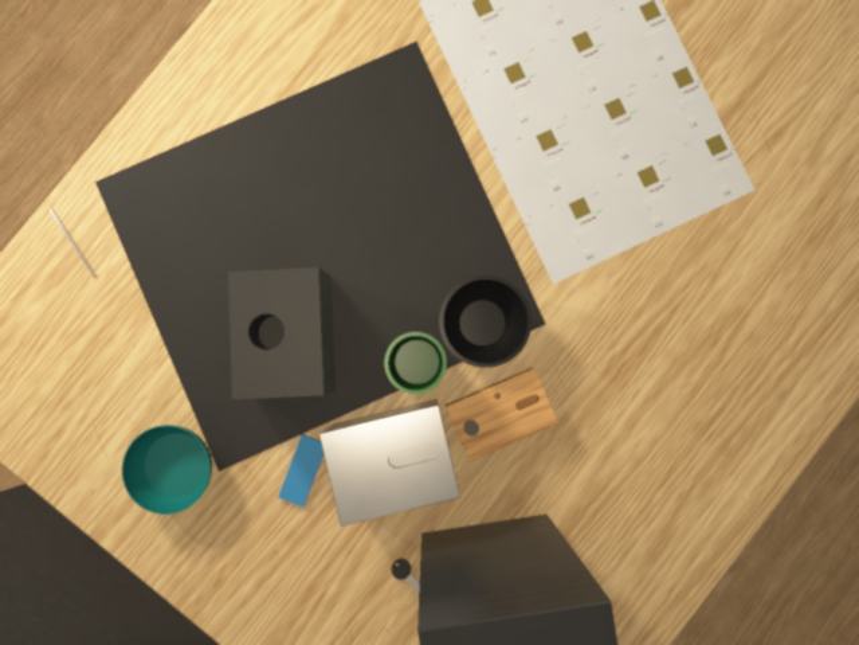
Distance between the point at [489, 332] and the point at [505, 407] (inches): 3 inches
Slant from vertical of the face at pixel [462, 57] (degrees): 90 degrees
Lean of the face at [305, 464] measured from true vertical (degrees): 90 degrees
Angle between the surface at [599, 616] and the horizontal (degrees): 0 degrees
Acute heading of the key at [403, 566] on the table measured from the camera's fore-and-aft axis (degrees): 53 degrees
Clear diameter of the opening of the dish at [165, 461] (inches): 3 inches
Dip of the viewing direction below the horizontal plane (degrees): 87 degrees
